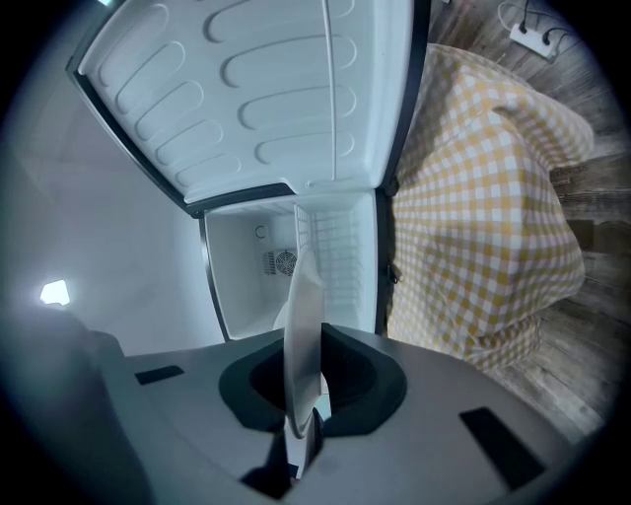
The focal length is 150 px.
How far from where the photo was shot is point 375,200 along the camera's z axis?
0.291 m

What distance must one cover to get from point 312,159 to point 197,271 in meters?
1.734

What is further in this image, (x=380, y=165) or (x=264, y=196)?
(x=264, y=196)

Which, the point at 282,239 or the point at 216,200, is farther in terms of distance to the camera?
the point at 282,239

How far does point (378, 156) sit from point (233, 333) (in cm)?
54.9

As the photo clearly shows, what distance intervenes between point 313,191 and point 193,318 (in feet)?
6.991

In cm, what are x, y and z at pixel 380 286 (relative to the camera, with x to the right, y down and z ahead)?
(14.7, 7.7, 31.9)

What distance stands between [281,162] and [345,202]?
0.680 feet

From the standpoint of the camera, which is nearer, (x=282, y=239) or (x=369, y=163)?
(x=369, y=163)

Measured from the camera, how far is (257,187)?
0.247 metres

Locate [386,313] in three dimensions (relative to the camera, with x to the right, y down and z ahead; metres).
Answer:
(0.183, 0.154, 0.343)

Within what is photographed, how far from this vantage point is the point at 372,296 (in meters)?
0.337

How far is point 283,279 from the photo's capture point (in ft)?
1.827

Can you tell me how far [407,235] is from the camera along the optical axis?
252 mm

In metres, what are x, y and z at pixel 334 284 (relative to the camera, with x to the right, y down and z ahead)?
(0.073, 0.119, 0.543)

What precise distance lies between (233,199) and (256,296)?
0.403 m

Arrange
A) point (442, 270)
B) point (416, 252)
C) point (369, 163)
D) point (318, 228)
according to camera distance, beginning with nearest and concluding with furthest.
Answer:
point (442, 270) → point (369, 163) → point (416, 252) → point (318, 228)

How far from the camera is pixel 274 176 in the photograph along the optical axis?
227 millimetres

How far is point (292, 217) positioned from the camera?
51.8cm

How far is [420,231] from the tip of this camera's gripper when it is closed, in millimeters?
220

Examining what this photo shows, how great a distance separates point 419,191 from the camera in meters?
0.198

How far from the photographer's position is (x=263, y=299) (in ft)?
1.901

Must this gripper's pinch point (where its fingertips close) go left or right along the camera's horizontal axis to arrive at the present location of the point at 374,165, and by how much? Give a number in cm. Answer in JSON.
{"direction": "right", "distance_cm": 9.0}

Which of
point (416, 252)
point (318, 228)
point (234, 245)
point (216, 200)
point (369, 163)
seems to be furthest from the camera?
point (318, 228)

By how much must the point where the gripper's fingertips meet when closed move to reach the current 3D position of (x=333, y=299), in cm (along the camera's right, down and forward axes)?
(7.9, 12.6, 44.4)

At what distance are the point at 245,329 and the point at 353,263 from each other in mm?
426

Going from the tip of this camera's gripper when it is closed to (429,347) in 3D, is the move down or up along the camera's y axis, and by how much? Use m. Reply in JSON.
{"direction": "down", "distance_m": 0.094}
